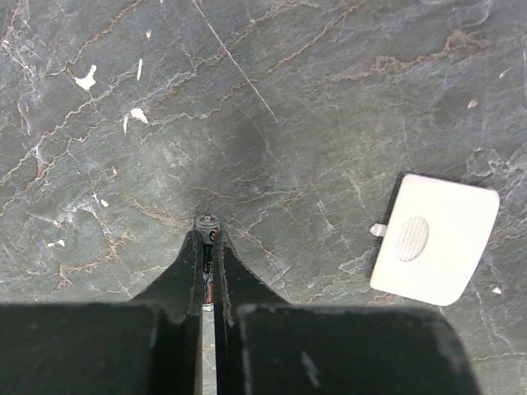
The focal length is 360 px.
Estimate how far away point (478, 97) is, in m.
0.12
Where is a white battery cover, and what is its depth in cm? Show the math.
Position in the image: (435, 239)
Edges: (413, 299), (444, 180)
Apparent size = √((444 - 413)² + (299 - 180)²) = 123 px
Actual size ≈ 4.9 cm
Depth = focal length · actual size / apparent size = 360 · 4.9 / 123 = 14.3 cm
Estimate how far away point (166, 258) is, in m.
0.16
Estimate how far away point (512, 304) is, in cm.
14.2
